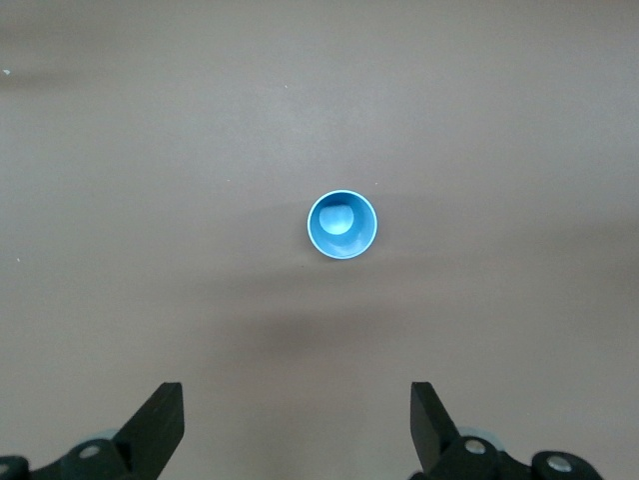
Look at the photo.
### which direction should the robot hand go, and how much, to face the blue cup straight on
Measure in m.
Approximately 0.037 meters to the right and 0.064 meters up.

### How far must the end effector move forward until its tips are level with the blue cup (m)?
Still 0.370 meters.

